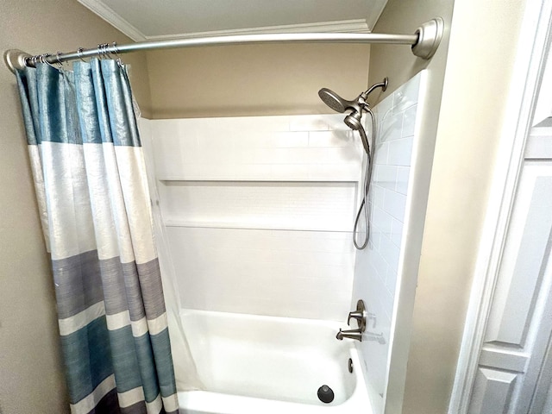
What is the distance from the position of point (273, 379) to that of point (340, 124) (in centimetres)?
177

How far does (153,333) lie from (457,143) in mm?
1244

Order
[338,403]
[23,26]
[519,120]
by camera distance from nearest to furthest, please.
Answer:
1. [519,120]
2. [23,26]
3. [338,403]

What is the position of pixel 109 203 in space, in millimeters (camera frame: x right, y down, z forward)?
(-646, -12, 848)

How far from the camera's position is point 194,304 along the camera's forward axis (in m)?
1.77

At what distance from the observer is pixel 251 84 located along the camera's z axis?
1.43 metres

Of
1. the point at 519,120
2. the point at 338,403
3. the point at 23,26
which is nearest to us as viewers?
the point at 519,120

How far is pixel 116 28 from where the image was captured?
4.12ft

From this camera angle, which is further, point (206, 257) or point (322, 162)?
point (206, 257)

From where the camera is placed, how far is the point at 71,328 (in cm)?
89

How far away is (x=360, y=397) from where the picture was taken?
3.48 ft

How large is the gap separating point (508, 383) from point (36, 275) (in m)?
1.73

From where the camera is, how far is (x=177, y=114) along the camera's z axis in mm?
1522

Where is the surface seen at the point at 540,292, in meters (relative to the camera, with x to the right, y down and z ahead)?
(0.75, 0.24, 0.62)

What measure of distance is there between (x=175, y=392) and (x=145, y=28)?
1.95 meters

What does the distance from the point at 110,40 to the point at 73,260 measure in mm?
1201

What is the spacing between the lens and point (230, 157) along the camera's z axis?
1.46 meters

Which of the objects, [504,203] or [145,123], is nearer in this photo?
[504,203]

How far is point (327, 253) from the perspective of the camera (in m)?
1.53

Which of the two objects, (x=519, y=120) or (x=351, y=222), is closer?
(x=519, y=120)

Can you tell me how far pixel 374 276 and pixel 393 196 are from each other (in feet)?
1.45

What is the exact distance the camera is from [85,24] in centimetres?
109

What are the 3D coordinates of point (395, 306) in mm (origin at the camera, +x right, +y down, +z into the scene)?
(447, 373, 820)
